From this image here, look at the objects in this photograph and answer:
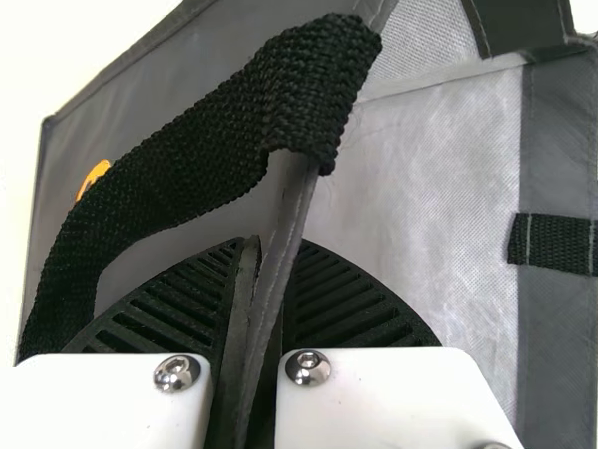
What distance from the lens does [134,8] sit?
0.506 metres

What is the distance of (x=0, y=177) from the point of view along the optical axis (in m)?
0.400

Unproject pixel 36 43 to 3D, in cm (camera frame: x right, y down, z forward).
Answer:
(-30.4, -21.0, 44.6)

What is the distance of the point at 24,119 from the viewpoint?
42.4 cm

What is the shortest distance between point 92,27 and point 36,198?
23.5 centimetres

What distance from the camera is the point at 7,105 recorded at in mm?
416

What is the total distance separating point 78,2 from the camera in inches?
18.82

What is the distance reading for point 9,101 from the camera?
417 mm

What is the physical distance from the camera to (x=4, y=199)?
39.9 centimetres

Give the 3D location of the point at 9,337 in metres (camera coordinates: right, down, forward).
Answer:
(-0.285, 0.111, 0.380)

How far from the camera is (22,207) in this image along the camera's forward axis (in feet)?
1.339

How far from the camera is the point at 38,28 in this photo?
44.9cm

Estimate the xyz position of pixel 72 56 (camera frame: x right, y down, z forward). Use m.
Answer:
(-0.276, -0.204, 0.469)
